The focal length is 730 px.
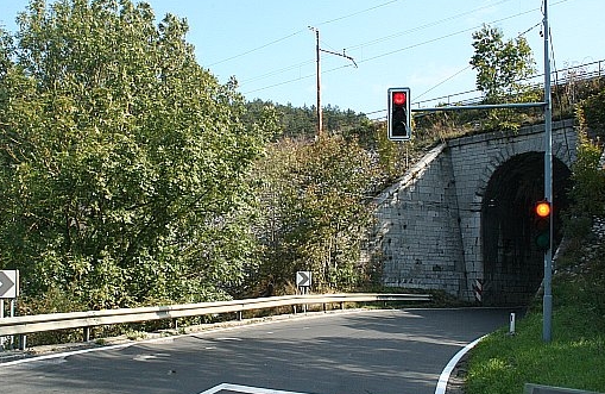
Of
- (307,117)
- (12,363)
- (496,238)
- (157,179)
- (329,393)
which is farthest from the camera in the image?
(307,117)

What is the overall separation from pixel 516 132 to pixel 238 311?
64.8 ft

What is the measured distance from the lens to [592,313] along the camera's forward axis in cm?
1740

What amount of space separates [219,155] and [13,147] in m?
6.64

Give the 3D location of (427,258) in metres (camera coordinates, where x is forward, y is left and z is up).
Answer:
(36.90, -6.31, -3.12)

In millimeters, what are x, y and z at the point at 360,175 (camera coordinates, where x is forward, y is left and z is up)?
(34117, -2718, 997)

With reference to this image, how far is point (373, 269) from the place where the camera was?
35290mm

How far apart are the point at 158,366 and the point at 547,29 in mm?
11133

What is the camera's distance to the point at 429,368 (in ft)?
43.6

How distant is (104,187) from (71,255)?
210cm

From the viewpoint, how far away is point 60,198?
20188mm

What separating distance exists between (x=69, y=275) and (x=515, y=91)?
25.4m

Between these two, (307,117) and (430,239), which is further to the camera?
(307,117)

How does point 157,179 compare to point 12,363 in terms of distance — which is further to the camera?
point 157,179

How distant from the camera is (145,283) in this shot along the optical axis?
21008mm

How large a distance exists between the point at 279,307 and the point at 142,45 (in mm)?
11281

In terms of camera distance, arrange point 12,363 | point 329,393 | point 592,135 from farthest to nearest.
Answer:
point 592,135 > point 12,363 > point 329,393

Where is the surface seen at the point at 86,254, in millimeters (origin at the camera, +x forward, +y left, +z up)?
(20754, 6009, -1584)

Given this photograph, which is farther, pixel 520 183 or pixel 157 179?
pixel 520 183

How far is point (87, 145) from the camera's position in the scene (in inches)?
789

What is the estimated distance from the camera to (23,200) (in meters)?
20.7

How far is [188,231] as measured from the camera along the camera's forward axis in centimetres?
2205

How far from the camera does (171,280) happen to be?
841 inches
